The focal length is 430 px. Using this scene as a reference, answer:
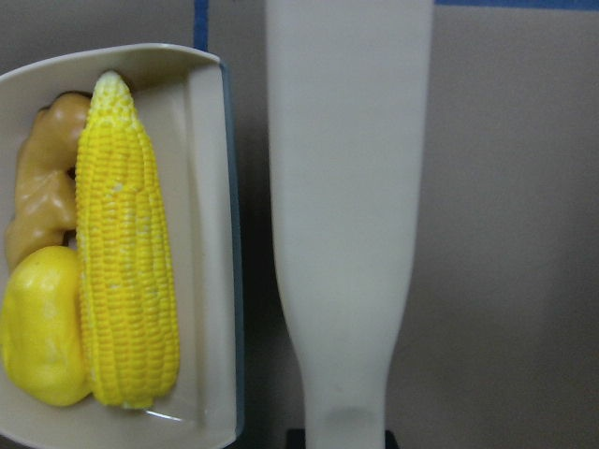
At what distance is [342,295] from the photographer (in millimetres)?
106

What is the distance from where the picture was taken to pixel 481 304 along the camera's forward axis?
0.301m

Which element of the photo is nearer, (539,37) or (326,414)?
(326,414)

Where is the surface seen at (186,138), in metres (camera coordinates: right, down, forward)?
(-0.068, -0.051, 0.260)

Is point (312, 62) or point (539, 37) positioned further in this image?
point (539, 37)

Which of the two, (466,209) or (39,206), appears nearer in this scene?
(39,206)

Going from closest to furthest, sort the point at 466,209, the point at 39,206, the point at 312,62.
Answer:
the point at 312,62 → the point at 39,206 → the point at 466,209

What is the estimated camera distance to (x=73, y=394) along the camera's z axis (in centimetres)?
25.4

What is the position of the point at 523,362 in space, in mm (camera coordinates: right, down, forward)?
(157, 98, 305)

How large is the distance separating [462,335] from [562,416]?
0.094 meters

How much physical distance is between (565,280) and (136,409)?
0.958 feet

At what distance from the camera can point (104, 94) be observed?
0.240 metres

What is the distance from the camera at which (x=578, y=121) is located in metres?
0.274

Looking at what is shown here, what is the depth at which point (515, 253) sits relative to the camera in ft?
0.960

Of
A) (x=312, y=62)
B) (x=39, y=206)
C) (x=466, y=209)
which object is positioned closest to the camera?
(x=312, y=62)

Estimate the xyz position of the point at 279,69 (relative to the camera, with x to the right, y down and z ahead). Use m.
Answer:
(-0.005, -0.034, 0.095)

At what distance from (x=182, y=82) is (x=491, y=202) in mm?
212

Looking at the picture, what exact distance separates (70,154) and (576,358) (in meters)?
0.357

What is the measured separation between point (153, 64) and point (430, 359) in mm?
267

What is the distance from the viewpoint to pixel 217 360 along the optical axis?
0.270 m

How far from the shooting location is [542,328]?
0.983 feet

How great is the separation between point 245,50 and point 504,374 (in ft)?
0.947

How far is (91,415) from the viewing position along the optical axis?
0.882 feet
